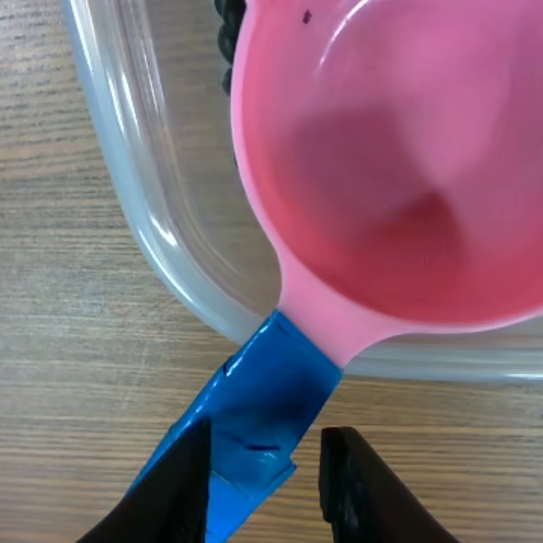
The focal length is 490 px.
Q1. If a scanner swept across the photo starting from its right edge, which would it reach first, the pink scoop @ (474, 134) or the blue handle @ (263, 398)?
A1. The pink scoop.

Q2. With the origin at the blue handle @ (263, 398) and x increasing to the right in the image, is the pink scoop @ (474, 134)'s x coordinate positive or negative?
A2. Positive.

